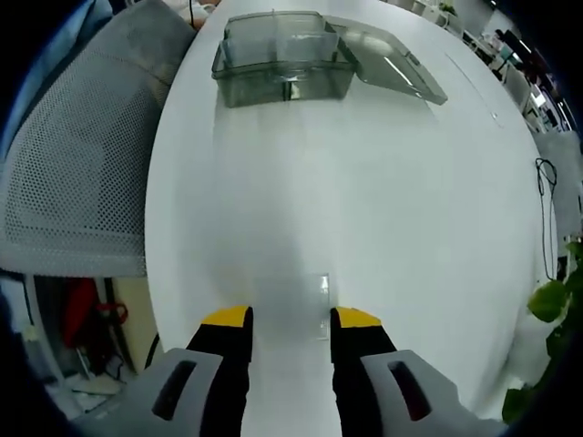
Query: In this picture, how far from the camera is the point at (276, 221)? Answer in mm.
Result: ~130 millimeters
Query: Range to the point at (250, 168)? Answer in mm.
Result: ~137 millimeters
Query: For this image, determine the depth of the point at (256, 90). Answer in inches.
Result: ~5 inches
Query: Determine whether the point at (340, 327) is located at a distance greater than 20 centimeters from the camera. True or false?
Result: false
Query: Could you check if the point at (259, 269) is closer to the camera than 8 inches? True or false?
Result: true
